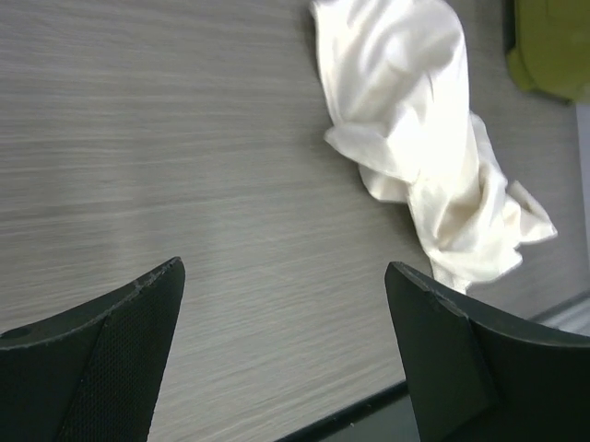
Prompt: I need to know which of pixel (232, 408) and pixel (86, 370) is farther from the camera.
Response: Pixel (232, 408).

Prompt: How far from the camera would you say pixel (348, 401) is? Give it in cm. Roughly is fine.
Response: 37 cm.

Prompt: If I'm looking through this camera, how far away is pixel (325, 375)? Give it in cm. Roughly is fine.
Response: 36 cm.

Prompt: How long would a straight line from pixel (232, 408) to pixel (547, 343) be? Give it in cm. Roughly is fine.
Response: 30 cm.

